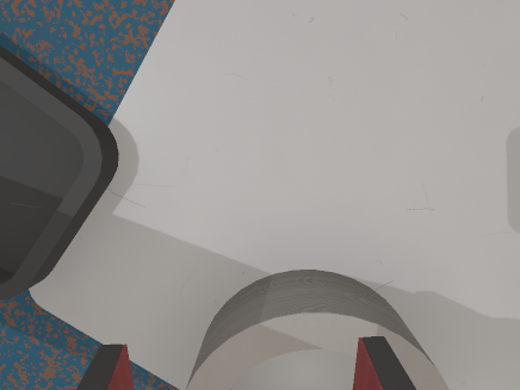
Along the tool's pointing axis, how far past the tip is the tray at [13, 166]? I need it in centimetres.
Looking down the gripper's axis, the fingertips are behind the tray at [13, 166] by 8.2 cm.
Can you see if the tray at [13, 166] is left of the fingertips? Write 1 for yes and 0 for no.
1
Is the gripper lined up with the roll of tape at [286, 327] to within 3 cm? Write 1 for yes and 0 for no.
1
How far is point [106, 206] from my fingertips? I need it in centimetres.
The gap between the jaw tips and point [106, 206] is about 10.2 cm.
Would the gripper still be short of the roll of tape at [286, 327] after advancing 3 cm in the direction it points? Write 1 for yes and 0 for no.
0
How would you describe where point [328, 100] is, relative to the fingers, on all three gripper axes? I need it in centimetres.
The three-part move needed to put the fingertips on point [328, 100] is 3.7 cm right, 7.0 cm up and 7.9 cm forward.
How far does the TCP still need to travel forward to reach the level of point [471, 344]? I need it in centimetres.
Moving straight along its axis, the tool tip reaches the level of point [471, 344] after 5.1 cm.
